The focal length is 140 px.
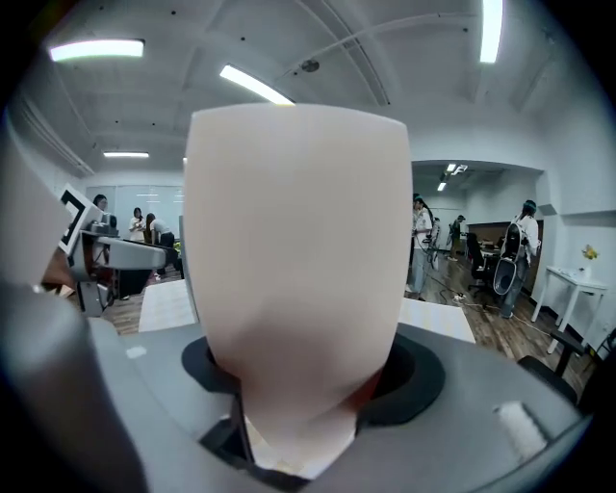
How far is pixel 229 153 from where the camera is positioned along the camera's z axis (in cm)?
4.7

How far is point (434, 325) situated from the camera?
0.338 metres

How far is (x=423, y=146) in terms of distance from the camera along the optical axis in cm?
167.6

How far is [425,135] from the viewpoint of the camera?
159.8 centimetres

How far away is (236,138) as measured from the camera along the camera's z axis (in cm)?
4.7

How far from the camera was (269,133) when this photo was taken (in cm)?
4.8

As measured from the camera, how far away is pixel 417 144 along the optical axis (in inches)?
67.88

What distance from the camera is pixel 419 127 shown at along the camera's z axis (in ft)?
5.348
